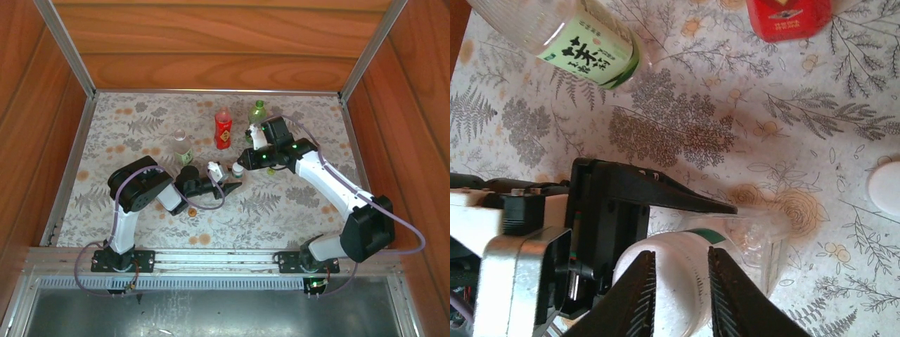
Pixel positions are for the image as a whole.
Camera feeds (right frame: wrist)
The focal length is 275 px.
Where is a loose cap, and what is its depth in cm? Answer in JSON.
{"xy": [884, 184], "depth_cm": 19.3}
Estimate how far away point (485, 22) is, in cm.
47.9
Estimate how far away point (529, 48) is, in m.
0.210
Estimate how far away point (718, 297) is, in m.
0.078
